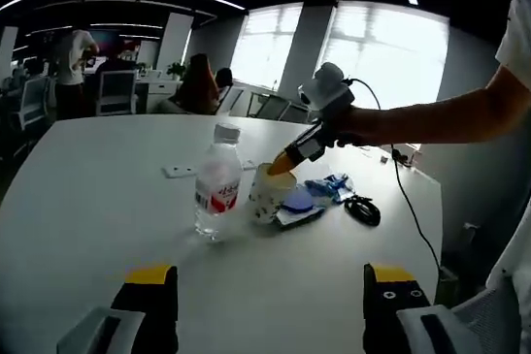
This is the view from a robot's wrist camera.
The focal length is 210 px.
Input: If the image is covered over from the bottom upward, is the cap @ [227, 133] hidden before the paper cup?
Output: No
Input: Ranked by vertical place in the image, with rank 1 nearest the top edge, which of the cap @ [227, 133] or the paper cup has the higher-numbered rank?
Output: The paper cup
